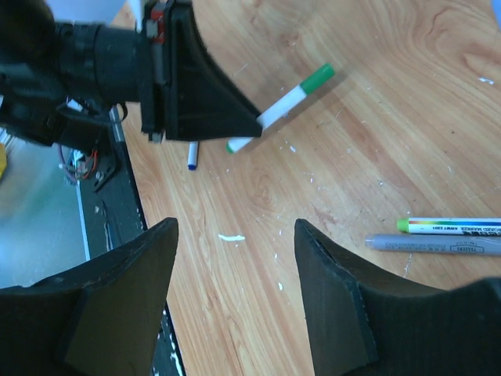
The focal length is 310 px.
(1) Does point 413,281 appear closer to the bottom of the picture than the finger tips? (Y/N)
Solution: Y.
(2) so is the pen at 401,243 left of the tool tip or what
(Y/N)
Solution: N.
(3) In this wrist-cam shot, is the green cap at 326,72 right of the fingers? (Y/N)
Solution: Y.
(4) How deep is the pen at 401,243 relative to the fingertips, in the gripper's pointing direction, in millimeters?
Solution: Around 23 mm.
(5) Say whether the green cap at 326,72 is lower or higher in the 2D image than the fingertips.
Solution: Higher.
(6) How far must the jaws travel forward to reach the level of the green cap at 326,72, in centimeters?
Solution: Around 15.6 cm.
